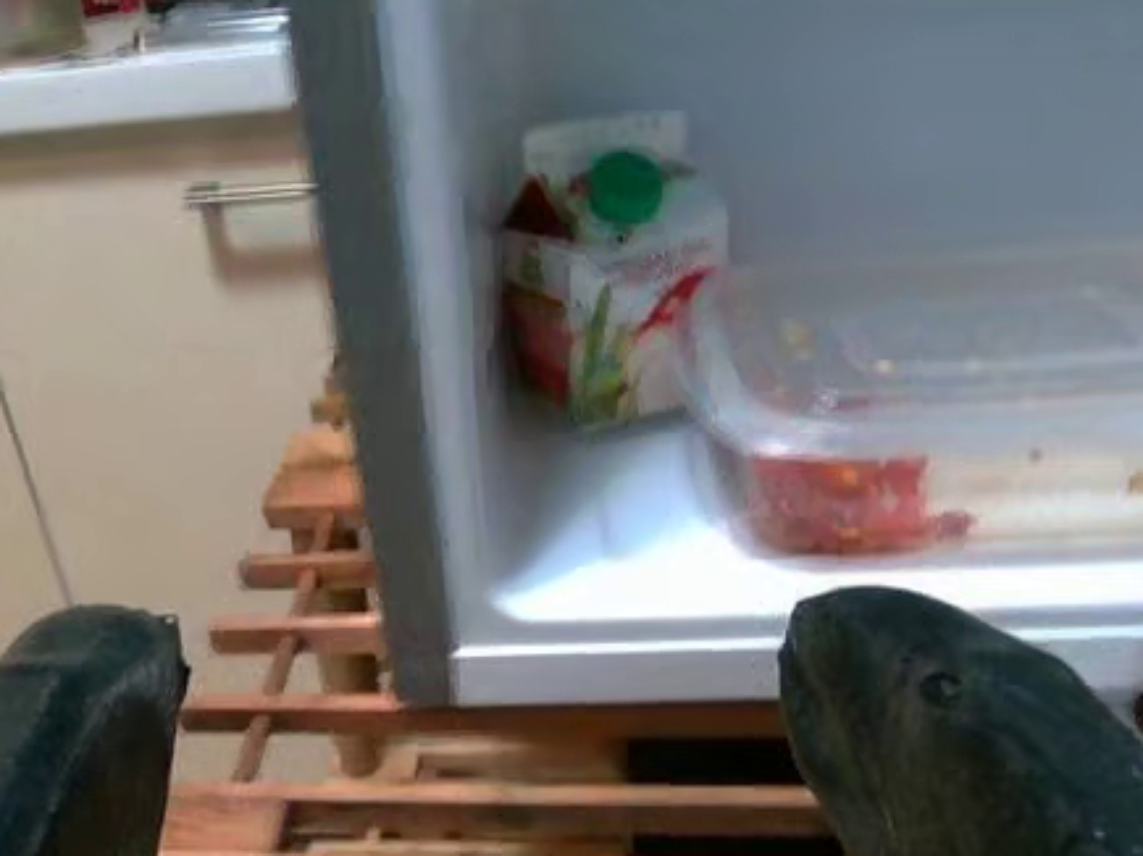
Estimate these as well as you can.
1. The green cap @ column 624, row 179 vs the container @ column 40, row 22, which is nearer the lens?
the green cap
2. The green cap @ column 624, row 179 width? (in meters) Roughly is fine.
0.03 m
